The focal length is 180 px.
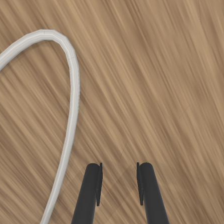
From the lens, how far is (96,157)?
14.9 cm

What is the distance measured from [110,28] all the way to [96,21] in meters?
0.010

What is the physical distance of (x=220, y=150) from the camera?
0.144 metres

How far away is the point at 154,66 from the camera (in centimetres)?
12.5

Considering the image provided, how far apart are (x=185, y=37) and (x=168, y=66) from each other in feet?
0.071

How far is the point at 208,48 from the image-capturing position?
120mm

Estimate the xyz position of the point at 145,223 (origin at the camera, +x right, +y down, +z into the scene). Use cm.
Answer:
(3.1, 10.5, 17.1)

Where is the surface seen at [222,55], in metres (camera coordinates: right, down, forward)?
(0.078, -0.039, 0.121)

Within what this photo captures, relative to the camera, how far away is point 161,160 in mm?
149

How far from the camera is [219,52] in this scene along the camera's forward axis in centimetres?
12.0

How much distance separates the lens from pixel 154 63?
0.407ft

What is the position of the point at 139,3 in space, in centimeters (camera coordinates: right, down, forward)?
(1.7, -7.0, 11.2)

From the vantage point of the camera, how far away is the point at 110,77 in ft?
0.420

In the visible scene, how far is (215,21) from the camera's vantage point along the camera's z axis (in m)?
0.114
